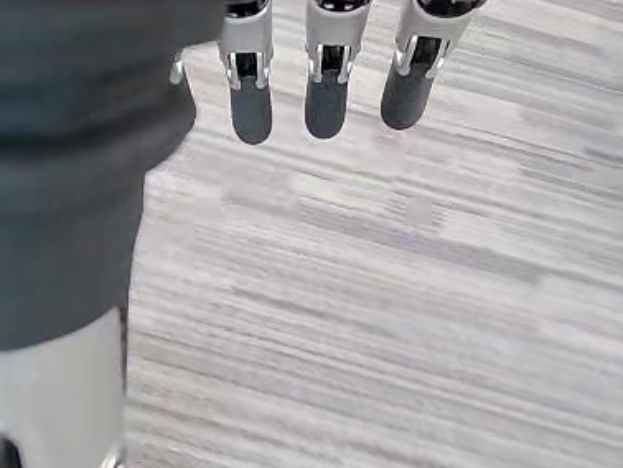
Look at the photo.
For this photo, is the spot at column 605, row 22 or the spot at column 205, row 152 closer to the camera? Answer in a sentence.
Between the spot at column 605, row 22 and the spot at column 205, row 152, the one more in the foreground is the spot at column 205, row 152.

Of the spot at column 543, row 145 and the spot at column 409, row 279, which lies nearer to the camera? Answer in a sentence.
Checking the spot at column 543, row 145 against the spot at column 409, row 279, the one with less depth is the spot at column 409, row 279.

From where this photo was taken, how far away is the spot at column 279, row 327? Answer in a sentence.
Looking through the camera, the spot at column 279, row 327 is about 52.7 centimeters away.

